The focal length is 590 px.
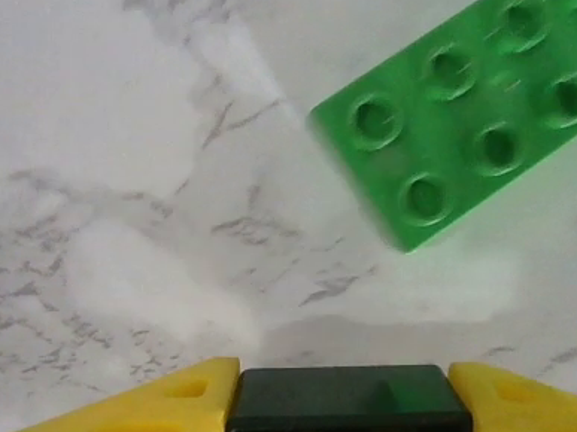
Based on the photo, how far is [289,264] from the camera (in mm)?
122

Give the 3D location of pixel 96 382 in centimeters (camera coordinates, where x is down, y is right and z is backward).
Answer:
(3.4, -3.9, -12.2)

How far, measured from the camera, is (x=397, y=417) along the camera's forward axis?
0.077 m

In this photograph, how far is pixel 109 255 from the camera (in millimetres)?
121

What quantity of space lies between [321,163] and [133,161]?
0.124 ft

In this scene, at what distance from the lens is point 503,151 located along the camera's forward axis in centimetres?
10.0

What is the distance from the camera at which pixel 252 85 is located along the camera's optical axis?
0.395 ft

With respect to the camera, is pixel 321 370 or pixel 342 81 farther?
pixel 342 81

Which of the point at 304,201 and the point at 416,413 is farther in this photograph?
the point at 304,201

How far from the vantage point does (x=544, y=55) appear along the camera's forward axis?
3.97 inches

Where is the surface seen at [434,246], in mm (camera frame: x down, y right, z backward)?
(7, 31, -123)

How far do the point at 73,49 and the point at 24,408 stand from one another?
0.072 meters

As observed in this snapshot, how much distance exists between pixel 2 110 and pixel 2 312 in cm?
4.0

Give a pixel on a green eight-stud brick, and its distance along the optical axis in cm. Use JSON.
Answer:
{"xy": [495, 79], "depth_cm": 10.1}

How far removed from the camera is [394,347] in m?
0.124

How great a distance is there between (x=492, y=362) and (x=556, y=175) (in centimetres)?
4.4

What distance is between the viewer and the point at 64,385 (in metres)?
0.122

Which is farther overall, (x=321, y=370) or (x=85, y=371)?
(x=85, y=371)
